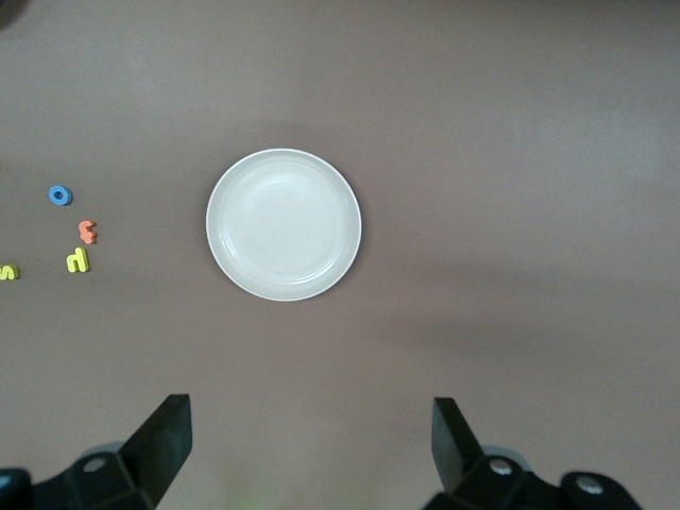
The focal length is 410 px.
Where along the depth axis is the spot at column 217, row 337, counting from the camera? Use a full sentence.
The range from the camera to the spot at column 217, row 337 is 23.2 inches.
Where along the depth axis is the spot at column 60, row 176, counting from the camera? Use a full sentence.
The range from the camera to the spot at column 60, row 176 is 21.0 inches.
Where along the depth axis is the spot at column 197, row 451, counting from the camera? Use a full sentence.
The range from the camera to the spot at column 197, row 451 is 24.8 inches.
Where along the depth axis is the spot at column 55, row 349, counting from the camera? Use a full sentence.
The range from the camera to the spot at column 55, row 349 is 23.2 inches.
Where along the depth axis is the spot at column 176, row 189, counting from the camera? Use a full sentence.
The range from the camera to the spot at column 176, row 189 is 21.3 inches.
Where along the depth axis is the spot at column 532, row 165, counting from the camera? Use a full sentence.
The range from the camera to the spot at column 532, row 165 is 21.2 inches.
